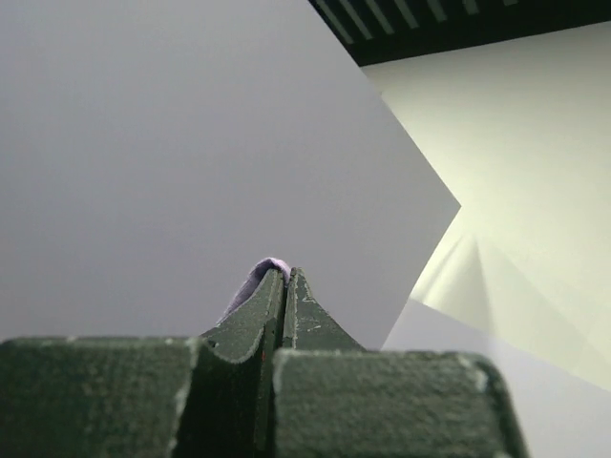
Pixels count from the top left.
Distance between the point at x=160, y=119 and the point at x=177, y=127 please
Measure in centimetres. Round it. roughly 3 centimetres
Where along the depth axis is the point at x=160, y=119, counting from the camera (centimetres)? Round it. 56 centimetres from the camera.
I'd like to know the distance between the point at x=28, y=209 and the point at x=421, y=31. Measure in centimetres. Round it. Just about 209 centimetres.
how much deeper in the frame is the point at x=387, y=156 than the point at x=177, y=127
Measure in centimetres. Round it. Looks like 28 centimetres.
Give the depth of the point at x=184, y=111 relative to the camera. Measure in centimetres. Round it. Depth: 58 centimetres.
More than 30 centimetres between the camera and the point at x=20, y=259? yes
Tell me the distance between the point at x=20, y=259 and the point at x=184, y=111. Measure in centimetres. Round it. Around 31 centimetres.
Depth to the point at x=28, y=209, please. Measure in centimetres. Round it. Somewhere near 50 centimetres.
